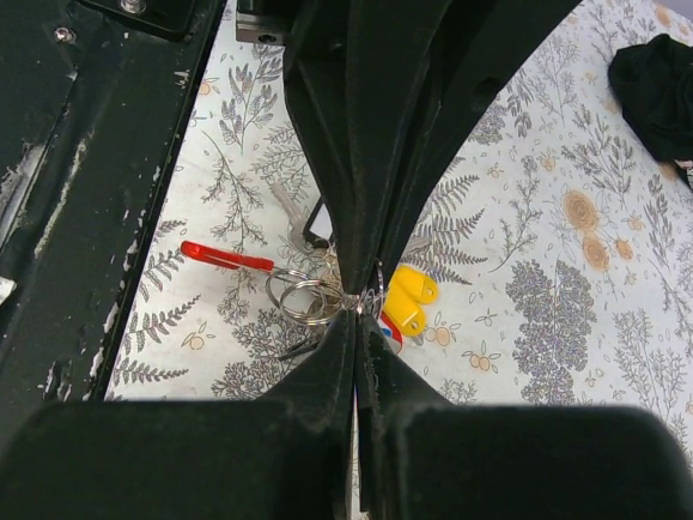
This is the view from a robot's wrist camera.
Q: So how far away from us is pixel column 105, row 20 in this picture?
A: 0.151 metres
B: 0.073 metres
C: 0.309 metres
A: C
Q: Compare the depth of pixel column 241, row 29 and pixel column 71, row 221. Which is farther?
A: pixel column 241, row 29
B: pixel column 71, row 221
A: B
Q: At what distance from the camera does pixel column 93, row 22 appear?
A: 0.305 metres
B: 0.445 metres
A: A
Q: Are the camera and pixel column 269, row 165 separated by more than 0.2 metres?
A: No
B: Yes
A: B
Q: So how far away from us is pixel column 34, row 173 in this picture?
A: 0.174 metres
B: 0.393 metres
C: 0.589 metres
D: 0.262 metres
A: D
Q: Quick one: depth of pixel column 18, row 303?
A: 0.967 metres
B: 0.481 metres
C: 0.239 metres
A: C
